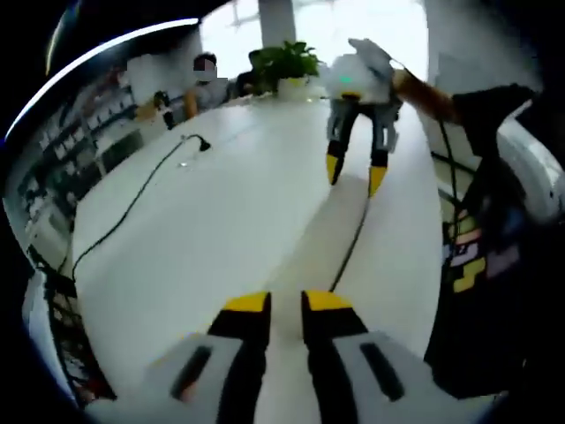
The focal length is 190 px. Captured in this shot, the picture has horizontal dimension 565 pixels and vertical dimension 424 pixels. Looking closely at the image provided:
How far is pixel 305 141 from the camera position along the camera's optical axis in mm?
440

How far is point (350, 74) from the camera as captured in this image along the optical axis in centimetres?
13.8

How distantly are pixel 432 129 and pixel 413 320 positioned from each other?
2.358m

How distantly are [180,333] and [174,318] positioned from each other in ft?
0.070

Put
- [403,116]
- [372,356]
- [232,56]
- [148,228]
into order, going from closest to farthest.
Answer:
[372,356] → [148,228] → [403,116] → [232,56]

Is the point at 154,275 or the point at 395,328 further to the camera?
the point at 154,275

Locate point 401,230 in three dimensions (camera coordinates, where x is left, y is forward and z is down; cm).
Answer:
(-15.7, 21.9, 2.9)

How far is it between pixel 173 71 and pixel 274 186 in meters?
5.066

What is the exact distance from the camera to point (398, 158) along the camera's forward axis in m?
0.355

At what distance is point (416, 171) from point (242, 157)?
39.0 centimetres

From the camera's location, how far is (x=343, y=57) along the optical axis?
0.136 meters

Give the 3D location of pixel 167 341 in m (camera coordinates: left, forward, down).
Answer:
(0.139, 0.137, 0.151)

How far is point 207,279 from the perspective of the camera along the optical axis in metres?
0.199

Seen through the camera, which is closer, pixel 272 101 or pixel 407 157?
pixel 407 157

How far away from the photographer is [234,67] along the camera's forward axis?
2573 mm

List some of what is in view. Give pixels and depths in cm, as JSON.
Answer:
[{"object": "bench", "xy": [221, 212], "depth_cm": 28.1}]

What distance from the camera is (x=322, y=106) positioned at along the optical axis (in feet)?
2.361

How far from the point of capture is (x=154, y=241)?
248 mm
